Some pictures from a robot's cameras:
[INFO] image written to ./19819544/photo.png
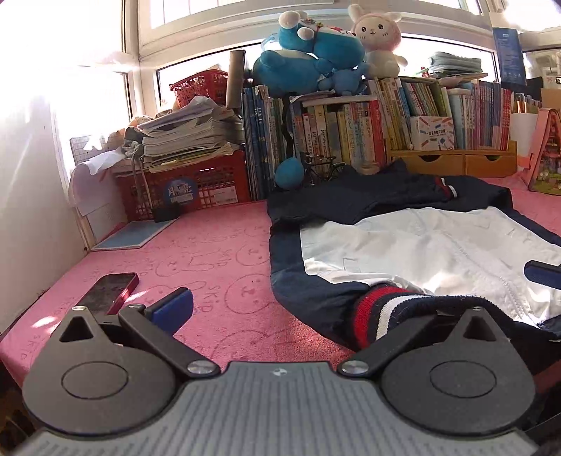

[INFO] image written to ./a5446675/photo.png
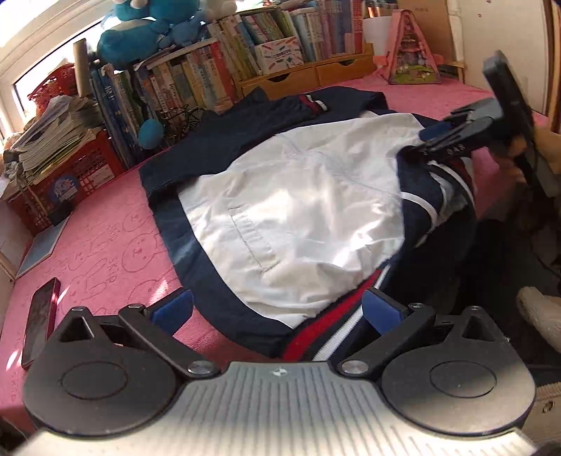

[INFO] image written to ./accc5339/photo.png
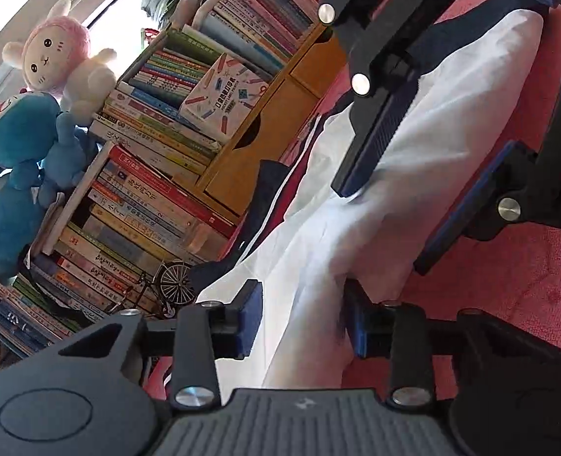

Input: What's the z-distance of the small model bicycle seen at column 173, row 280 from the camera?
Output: 21.5 in
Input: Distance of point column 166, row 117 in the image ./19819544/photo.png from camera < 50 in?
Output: Yep
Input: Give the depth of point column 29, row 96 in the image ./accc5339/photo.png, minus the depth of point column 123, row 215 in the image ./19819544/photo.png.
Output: -7.9 in
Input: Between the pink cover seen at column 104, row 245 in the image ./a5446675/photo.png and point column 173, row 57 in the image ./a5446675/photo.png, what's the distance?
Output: 19.5 in
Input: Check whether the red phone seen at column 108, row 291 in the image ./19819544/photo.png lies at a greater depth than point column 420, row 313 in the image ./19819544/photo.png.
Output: Yep
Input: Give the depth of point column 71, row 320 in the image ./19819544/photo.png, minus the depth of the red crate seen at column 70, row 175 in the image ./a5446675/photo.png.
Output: -17.4 in
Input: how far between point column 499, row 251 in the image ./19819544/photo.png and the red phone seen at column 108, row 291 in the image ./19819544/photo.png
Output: 21.0 in
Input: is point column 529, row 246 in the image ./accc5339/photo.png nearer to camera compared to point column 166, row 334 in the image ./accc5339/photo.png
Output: Nope
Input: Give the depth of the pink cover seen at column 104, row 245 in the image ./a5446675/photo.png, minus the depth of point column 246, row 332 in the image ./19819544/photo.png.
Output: 5.1 in
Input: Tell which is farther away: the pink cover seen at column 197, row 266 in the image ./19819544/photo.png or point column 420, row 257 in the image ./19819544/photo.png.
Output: The pink cover seen at column 197, row 266 in the image ./19819544/photo.png
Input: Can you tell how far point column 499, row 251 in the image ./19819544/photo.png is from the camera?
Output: 10.0 in
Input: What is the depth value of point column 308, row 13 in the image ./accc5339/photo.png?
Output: 24.9 in
